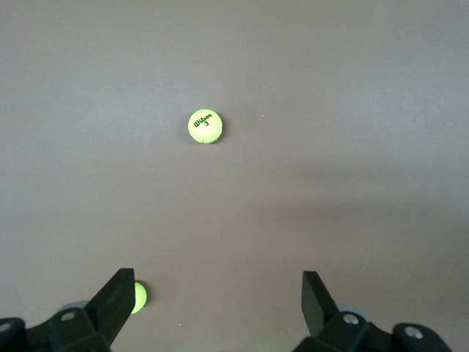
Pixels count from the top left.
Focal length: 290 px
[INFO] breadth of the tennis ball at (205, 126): 6.9 cm.
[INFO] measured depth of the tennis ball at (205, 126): 55.1 cm.
